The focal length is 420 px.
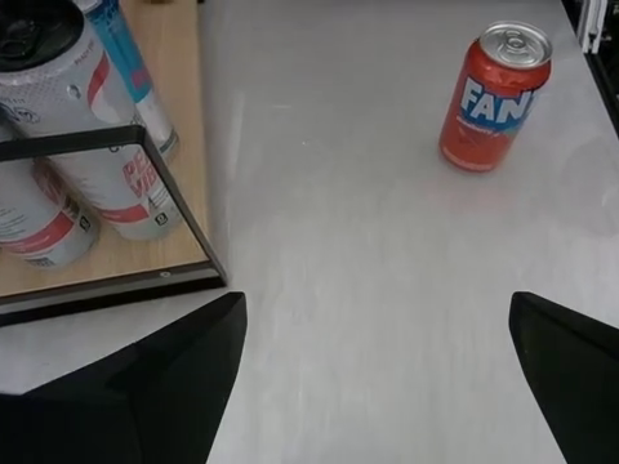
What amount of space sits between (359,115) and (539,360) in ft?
1.231

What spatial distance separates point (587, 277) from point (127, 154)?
0.359m

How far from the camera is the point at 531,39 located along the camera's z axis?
0.304 meters

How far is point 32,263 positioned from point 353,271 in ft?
0.764

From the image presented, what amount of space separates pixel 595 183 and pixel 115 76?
0.407 meters

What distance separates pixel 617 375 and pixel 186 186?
321 mm

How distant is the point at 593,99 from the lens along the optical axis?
433 mm

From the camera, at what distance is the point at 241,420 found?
295mm

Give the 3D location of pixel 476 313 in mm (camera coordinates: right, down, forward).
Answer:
(134, 65, 325)

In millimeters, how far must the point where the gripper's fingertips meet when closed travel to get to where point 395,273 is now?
243

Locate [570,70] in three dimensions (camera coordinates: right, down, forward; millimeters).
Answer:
(298, -185, 456)

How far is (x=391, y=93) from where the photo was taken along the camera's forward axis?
0.447 meters

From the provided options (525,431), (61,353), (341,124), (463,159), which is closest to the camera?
(525,431)

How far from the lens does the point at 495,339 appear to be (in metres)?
0.313

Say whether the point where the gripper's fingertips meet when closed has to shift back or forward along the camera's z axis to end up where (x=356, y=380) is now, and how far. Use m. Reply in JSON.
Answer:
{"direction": "forward", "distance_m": 0.196}

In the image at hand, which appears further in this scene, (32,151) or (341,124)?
(341,124)

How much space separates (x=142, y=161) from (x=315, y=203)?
0.164m

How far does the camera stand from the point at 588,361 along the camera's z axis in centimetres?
7.3

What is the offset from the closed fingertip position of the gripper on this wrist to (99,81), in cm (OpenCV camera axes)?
(-12.0, -9.4, 10.4)

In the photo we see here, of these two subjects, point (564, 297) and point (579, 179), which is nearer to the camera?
point (564, 297)

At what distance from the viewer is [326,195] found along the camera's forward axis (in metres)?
0.386

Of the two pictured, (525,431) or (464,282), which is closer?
(525,431)

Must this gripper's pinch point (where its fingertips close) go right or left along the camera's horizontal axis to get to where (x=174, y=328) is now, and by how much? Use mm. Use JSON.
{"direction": "left", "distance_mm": 44}

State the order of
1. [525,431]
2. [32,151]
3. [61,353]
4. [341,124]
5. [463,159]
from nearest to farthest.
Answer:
[32,151]
[525,431]
[61,353]
[463,159]
[341,124]

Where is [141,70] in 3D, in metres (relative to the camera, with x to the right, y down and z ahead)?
(-0.113, -0.110, 0.290)

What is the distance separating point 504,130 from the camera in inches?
13.22

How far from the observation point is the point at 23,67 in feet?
0.615
